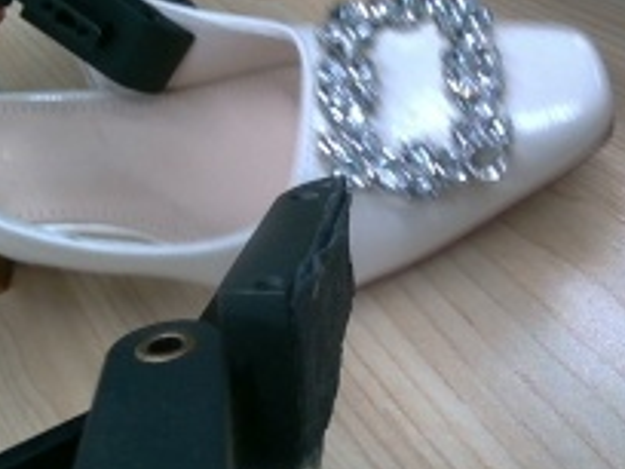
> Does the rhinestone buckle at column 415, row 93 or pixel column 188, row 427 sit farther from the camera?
Checking the rhinestone buckle at column 415, row 93 against pixel column 188, row 427, the farther from the camera turns out to be the rhinestone buckle at column 415, row 93.
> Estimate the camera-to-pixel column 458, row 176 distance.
The camera sees pixel column 458, row 176 at a depth of 14.5 centimeters.
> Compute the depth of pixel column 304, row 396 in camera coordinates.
Looking through the camera, pixel column 304, row 396 is about 7.6 centimeters away.
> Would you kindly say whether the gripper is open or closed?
It is open
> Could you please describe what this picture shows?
A black gripper is positioned around the side of a shiny white shoe with a sparkling square buckle, which rests on a light wood-grain surface.
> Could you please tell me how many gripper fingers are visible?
Two
